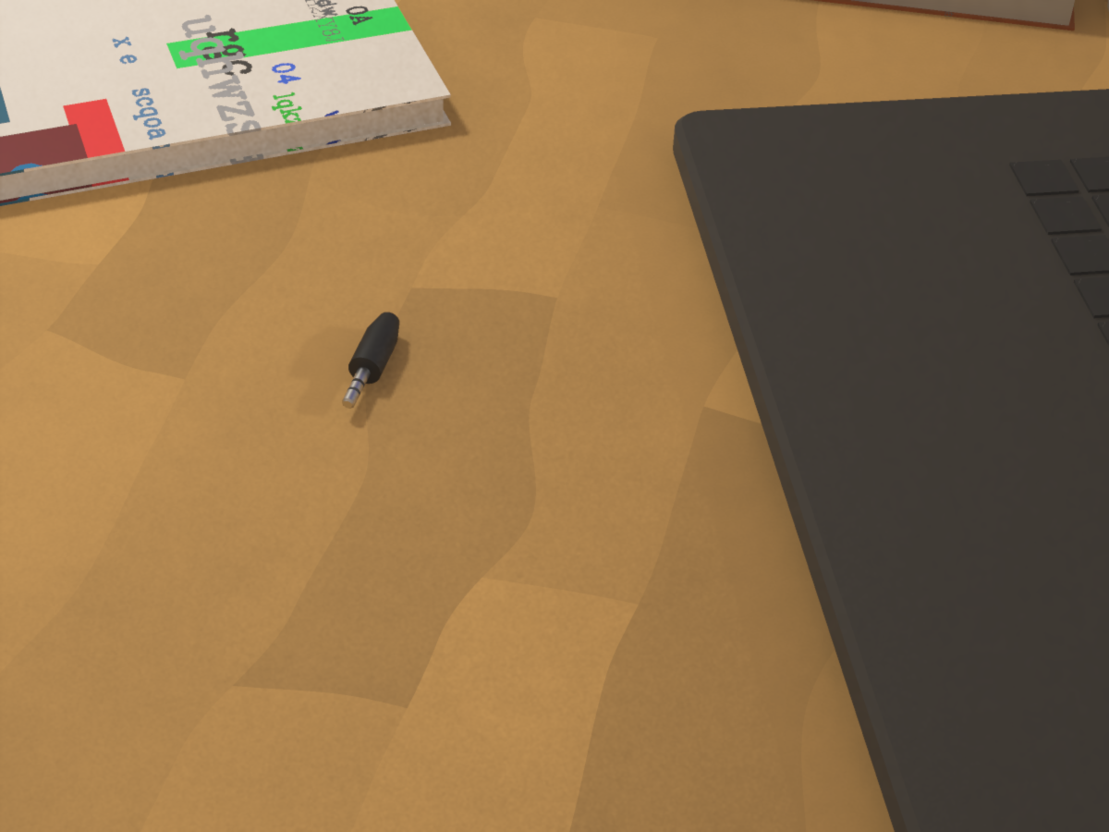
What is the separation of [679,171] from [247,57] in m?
0.143

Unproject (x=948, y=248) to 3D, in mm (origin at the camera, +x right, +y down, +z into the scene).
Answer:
(112, -48, 539)

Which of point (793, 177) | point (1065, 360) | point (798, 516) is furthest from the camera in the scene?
point (793, 177)

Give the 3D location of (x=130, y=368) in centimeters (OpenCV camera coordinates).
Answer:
(-11.3, -1.3, 50.9)

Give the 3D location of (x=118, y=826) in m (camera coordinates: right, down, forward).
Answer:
(-0.092, 0.086, 0.400)

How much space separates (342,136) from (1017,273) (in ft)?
0.685

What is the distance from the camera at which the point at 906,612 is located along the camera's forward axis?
1.428 feet

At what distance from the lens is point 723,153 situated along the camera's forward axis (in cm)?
57.1

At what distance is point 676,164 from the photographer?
1.914 ft

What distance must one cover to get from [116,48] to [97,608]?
23.1 cm

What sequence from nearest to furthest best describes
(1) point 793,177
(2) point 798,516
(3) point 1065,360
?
1. (2) point 798,516
2. (3) point 1065,360
3. (1) point 793,177

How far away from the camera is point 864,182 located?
0.562 meters

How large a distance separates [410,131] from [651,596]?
206 millimetres

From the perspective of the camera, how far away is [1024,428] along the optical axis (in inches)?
19.02

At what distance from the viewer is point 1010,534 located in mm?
455

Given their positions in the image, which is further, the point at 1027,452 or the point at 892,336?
the point at 892,336

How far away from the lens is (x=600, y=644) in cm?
44.1

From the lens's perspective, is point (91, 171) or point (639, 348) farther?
point (91, 171)

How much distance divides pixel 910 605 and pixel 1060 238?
154 mm

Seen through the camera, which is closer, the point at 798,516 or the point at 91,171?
the point at 798,516

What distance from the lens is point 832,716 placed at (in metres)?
0.427

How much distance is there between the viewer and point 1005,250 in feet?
1.768

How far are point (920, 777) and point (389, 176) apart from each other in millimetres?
264
